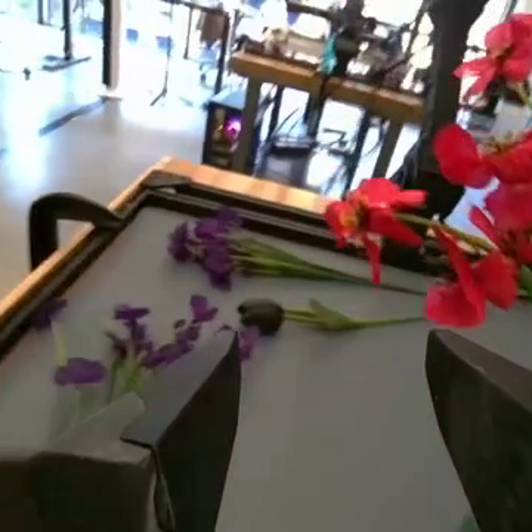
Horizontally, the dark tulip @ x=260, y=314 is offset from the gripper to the left.
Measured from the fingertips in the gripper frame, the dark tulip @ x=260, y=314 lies 4.1 cm left, 14.9 cm down and 33.8 cm forward.
